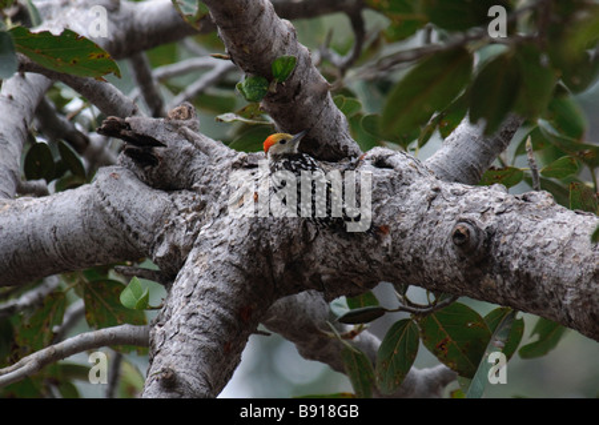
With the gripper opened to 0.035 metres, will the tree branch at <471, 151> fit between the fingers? no
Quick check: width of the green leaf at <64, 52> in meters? 0.05 metres
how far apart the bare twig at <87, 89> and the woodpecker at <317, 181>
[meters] 0.45 metres
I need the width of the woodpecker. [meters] 0.06 metres
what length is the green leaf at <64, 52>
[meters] 0.14 metres
